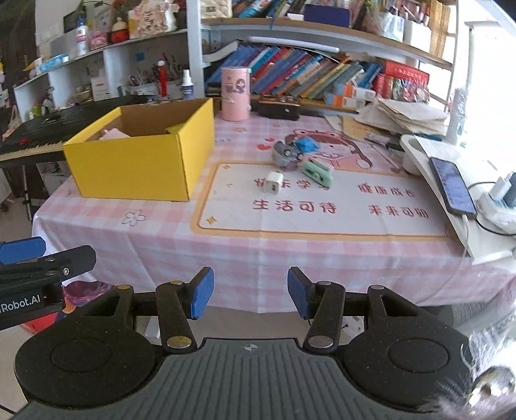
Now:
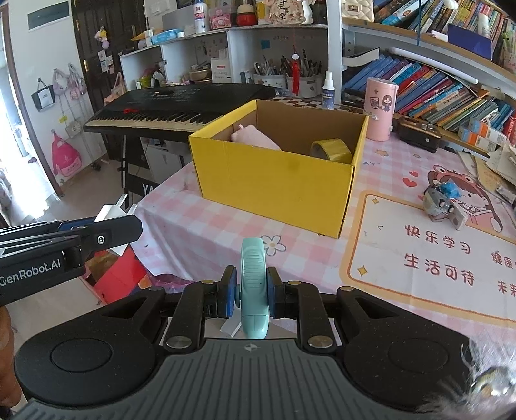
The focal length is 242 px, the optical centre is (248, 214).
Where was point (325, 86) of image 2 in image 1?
[183, 83]
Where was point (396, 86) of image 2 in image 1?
[248, 69]
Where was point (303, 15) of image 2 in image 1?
[166, 24]
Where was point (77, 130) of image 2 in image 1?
out of view
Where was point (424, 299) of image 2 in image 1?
[277, 231]
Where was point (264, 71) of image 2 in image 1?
[138, 82]
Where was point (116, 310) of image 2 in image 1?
on the gripper
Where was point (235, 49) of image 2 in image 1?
[111, 66]
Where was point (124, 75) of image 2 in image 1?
[18, 108]
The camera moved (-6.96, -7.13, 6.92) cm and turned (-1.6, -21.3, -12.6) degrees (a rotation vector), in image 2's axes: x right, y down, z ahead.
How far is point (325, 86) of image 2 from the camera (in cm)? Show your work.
Same point in image 1: (183, 83)
Lens distortion: too large to triangulate
Estimated depth ≈ 54.0 cm
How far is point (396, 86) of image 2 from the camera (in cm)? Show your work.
Same point in image 1: (248, 69)
Lens distortion: too large to triangulate
Estimated depth ≈ 45.4 cm
